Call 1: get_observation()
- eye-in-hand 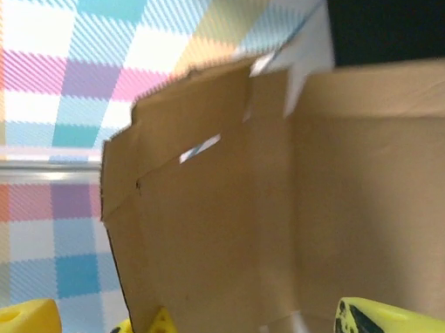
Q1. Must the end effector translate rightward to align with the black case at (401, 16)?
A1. Yep.

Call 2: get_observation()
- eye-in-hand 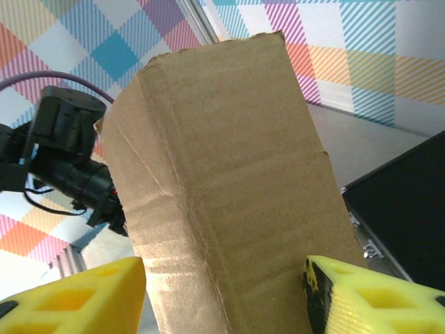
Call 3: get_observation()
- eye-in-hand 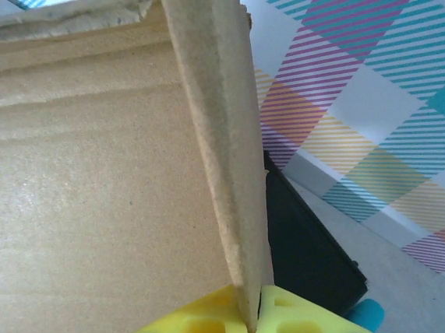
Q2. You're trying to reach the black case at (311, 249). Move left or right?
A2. Right.

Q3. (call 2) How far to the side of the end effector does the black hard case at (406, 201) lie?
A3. Right by 10.7in.

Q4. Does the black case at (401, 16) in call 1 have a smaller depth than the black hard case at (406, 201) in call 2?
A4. Yep.

